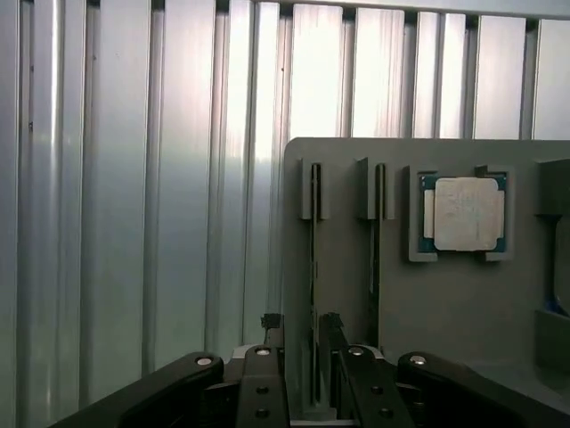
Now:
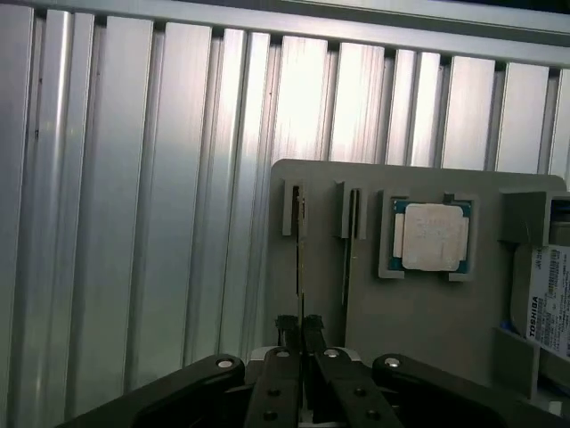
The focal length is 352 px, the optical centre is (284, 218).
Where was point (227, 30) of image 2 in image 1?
[232, 2]
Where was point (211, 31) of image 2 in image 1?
[215, 4]
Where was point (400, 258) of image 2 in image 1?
[432, 238]
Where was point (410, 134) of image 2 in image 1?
[435, 105]
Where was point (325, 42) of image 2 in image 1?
[340, 8]
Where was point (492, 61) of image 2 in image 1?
[523, 20]
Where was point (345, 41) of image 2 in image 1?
[361, 6]
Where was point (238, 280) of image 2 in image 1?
[258, 272]
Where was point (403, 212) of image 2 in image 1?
[432, 188]
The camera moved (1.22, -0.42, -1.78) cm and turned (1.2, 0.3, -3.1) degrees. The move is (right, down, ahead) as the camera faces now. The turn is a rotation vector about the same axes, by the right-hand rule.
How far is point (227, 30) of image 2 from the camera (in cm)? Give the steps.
In image 1: (232, 2)
Lens distortion: small
Corrected for the turn = (232, 2) rotated by (-1.2, -0.3, 3.1) degrees = (242, 9)
Parallax in y = 9 - 30 = -21 px
Pixels from centre = 9 - 218 = -209 px
Depth = (focal length * move down - pixels from centre * move ahead) / parallax = (352 * (-0.42) - (-209) * (-1.78)) / (-21) = (-147.84 - 372.02) / (-21) = -519.86 / (-21) = 24.8 cm
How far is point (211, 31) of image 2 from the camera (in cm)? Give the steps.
In image 1: (215, 4)
Lens distortion: small
Corrected for the turn = (215, 4) rotated by (-1.2, -0.3, 3.1) degrees = (225, 10)
Parallax in y = 10 - 31 = -21 px
Pixels from centre = 10 - 218 = -208 px
Depth = (focal length * move down - pixels from centre * move ahead) / parallax = (352 * (-0.42) - (-208) * (-1.78)) / (-21) = (-147.84 - 370.24) / (-21) = -518.08 / (-21) = 24.7 cm
